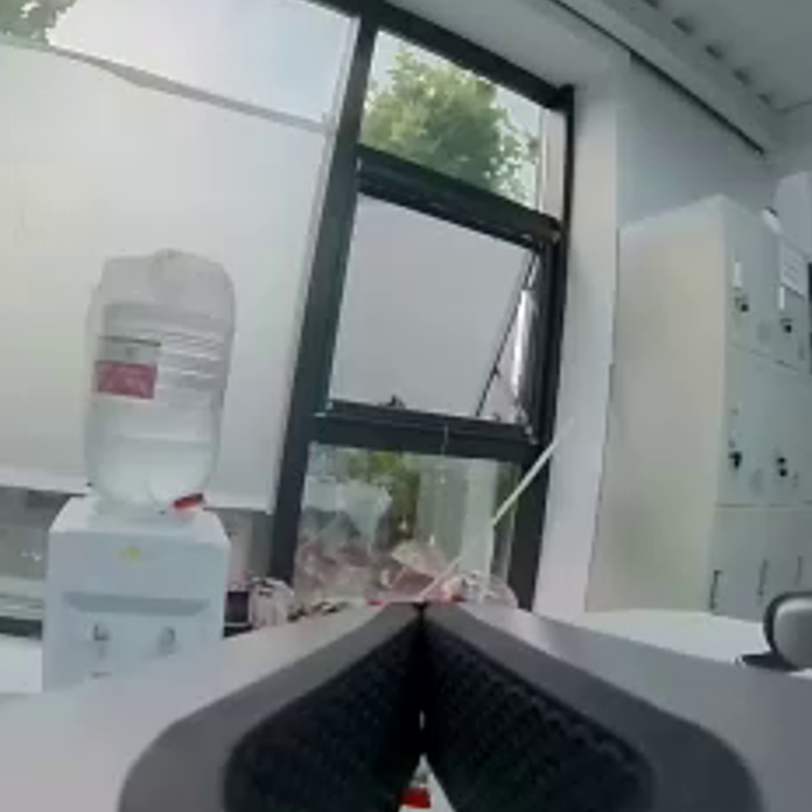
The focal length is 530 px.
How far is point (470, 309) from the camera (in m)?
1.89
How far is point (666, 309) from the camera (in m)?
1.53
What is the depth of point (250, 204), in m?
1.51
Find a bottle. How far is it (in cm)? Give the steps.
Location: (159, 327)
Opposite edges: (92, 379), (225, 379)
Size in the image = 225 − 92 = 133 px
Actual size ≈ 23.1 cm
Distance from the camera = focal length × actual size / size in the image = 530 × 23.1 / 133 = 92.1 cm
